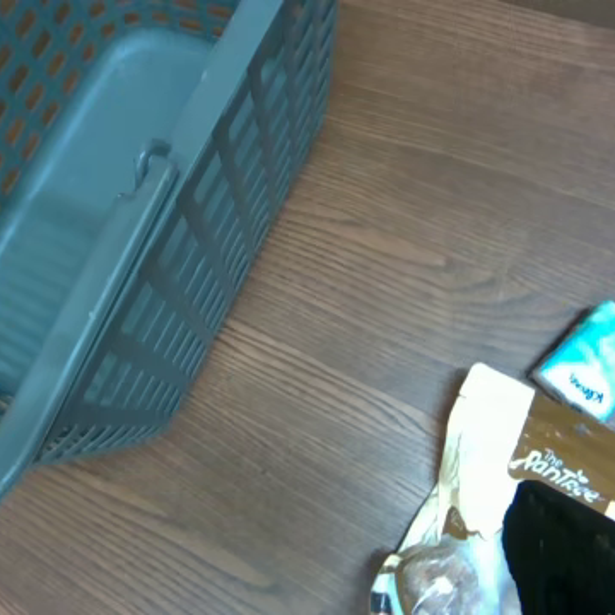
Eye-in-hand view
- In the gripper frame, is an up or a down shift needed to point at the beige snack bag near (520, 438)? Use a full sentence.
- To aim directly at the beige snack bag near (520, 438), the end effector must shift, in its own frame, down.
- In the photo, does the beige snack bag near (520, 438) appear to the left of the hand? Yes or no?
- No.
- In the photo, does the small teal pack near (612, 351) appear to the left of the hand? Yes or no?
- No.
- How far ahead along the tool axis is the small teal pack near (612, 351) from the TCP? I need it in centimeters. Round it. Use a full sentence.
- Projected onto the approach axis, the distance from the fingertips to the small teal pack near (612, 351) comes to 26 cm.
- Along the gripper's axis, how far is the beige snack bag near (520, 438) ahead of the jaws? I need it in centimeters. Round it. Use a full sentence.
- Measured along the approach axis, the fingertips are short of the beige snack bag near (520, 438) by 21 cm.
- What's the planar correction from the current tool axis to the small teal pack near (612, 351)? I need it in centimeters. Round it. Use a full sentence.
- The sideways and vertical offset from the gripper's axis to the small teal pack near (612, 351) is 26 cm to the right and 12 cm down.
